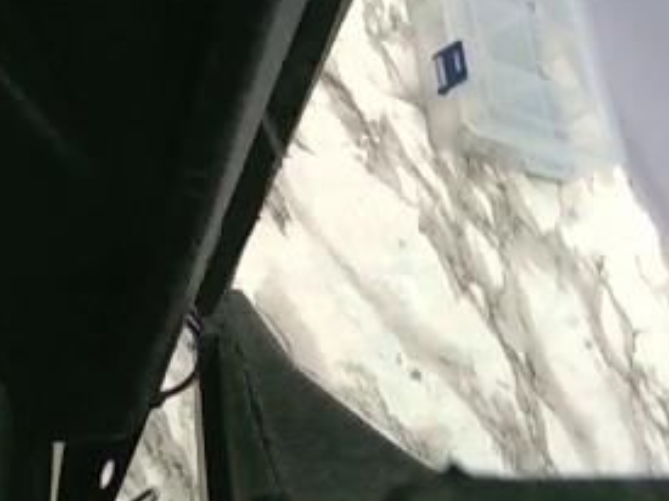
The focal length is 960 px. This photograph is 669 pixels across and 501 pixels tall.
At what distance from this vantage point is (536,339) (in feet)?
1.96

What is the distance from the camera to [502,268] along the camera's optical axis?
23.68 inches

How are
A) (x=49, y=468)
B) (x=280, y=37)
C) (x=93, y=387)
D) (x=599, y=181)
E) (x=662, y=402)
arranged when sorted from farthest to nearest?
(x=599, y=181)
(x=662, y=402)
(x=49, y=468)
(x=93, y=387)
(x=280, y=37)

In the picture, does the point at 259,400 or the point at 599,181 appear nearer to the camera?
the point at 259,400

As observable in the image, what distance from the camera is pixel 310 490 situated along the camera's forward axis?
0.239 feet

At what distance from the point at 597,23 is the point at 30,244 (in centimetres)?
69.6

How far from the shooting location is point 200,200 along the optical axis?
0.252 ft

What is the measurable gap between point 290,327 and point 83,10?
41.5 centimetres

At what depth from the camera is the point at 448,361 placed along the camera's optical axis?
0.54 m

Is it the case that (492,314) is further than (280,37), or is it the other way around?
(492,314)

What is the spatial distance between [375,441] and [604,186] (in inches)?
25.41

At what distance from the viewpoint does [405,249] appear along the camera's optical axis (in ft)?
1.81

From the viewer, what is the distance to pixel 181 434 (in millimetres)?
422

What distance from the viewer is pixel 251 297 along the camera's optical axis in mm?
473

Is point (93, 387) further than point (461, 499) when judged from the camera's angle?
Yes

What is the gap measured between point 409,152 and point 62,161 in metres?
0.52

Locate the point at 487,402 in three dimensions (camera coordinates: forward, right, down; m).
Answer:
(0.553, 0.082, 0.083)

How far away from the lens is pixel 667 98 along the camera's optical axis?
0.71m

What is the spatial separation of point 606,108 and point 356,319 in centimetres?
27.1

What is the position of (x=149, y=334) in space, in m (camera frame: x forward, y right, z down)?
(0.088, -0.017, 0.008)

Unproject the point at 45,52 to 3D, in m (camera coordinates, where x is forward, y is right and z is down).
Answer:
(0.073, -0.023, -0.016)

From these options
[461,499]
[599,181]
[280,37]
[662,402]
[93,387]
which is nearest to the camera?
[461,499]
